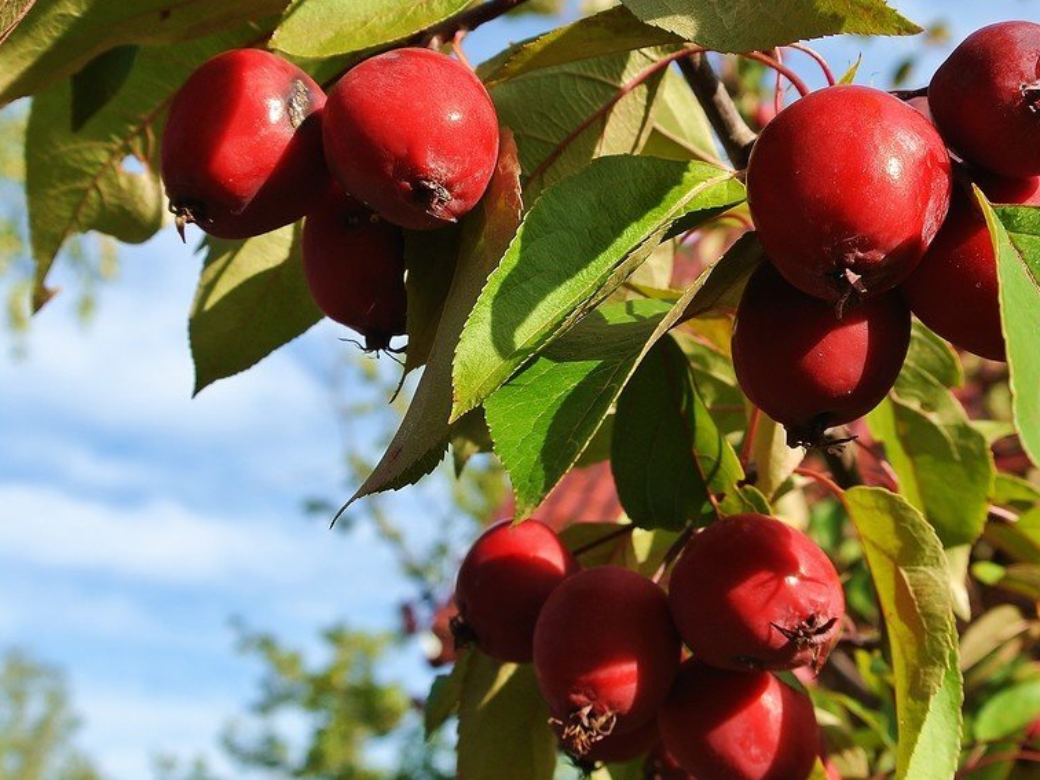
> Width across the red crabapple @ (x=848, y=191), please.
0.031 m
